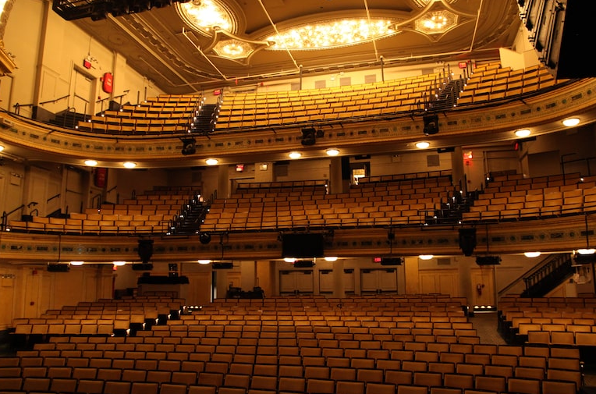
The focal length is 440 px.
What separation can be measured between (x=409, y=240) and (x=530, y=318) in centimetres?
355

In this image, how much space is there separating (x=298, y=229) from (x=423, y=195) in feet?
14.6

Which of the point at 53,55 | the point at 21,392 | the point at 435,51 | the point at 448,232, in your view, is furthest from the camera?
the point at 435,51

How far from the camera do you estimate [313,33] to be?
16.9 metres

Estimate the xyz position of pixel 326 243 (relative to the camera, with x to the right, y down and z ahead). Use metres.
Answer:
(0.81, 1.31, 12.60)

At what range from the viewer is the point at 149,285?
54.4ft

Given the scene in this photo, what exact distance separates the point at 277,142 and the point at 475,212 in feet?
20.8

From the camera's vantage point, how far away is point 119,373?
21.6 ft

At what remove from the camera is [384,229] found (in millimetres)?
12316

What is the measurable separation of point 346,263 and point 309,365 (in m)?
12.1

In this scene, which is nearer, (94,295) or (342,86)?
(94,295)

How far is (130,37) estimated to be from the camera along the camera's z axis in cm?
1605

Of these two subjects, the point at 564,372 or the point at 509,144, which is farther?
the point at 509,144

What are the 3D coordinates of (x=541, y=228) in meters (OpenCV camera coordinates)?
(5.93, 0.76, 10.91)

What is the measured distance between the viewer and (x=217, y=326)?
9.52 metres

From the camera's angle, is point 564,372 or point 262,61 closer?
point 564,372

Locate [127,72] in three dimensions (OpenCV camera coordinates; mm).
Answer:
(-6970, -5068, 18031)

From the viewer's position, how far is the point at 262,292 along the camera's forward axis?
1727cm

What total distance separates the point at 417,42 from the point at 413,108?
430 cm

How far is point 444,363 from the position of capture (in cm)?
662

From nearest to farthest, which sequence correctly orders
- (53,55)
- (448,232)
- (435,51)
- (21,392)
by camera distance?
(21,392) < (448,232) < (53,55) < (435,51)

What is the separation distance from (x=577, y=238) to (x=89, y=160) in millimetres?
14010

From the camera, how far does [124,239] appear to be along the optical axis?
43.5ft
